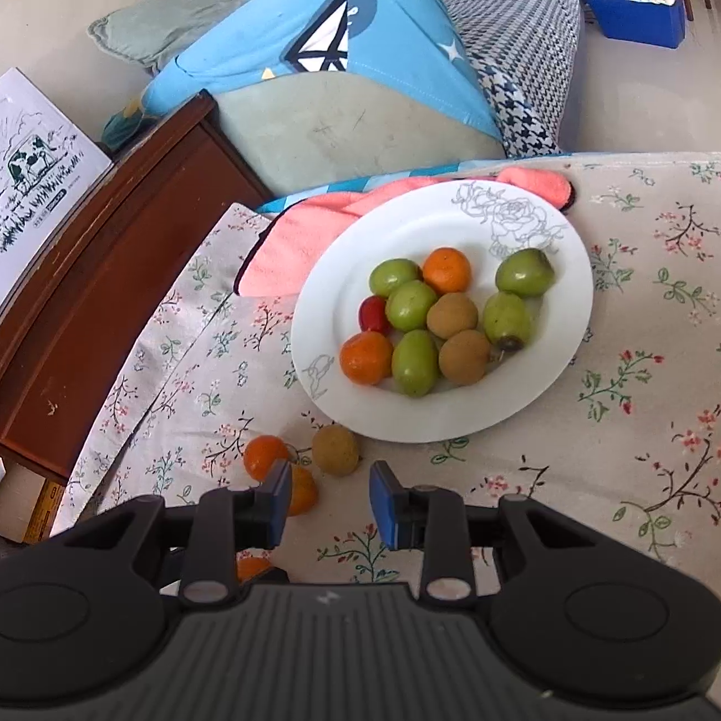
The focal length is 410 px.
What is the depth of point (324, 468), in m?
0.23
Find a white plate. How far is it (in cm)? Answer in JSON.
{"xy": [539, 385], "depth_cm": 18.5}
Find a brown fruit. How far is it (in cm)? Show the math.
Pixel: (335, 450)
Edges: (336, 425), (336, 476)
Apparent span = 476 - 425 = 51 px
Physical span ≈ 2.9 cm
Depth = focal length × physical span / apparent span = 410 × 2.9 / 51 = 23.3 cm
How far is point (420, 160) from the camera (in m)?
0.37
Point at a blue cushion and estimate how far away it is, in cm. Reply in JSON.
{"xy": [333, 61], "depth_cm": 30.2}
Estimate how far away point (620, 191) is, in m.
0.23
